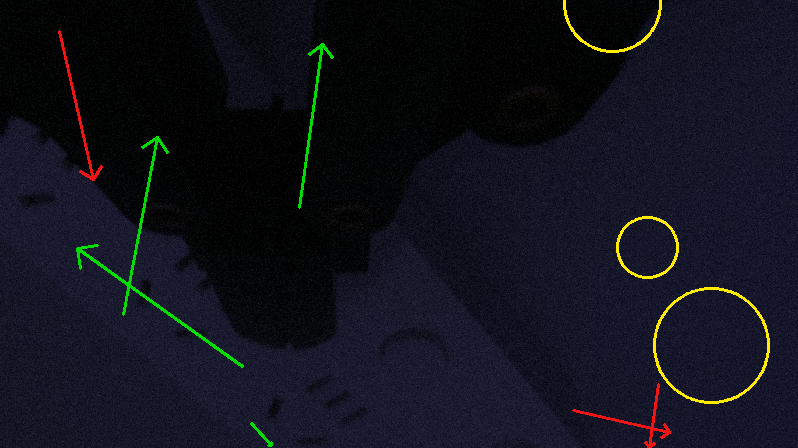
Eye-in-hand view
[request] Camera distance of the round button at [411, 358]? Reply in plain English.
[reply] Seen from the camera, the round button at [411, 358] lies at a depth of 0.119 m.
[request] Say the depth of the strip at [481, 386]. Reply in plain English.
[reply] The distance between the camera and the strip at [481, 386] comes out to 0.124 m.
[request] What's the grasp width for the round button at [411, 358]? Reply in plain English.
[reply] The physical width of the round button at [411, 358] comes out to 0.014 m.
